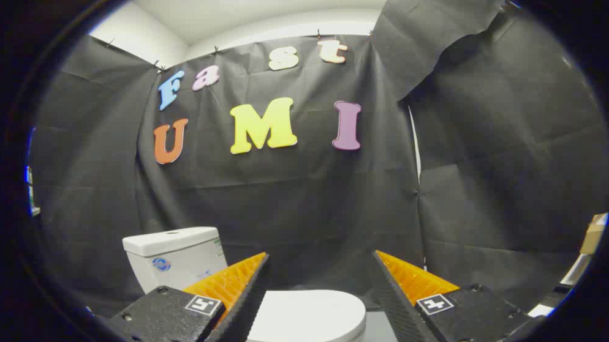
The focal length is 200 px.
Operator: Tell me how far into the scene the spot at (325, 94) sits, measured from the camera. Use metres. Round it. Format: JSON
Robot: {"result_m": 1.11}
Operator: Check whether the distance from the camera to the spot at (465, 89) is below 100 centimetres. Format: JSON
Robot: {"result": true}
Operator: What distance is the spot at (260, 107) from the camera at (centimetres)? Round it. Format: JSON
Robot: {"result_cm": 114}
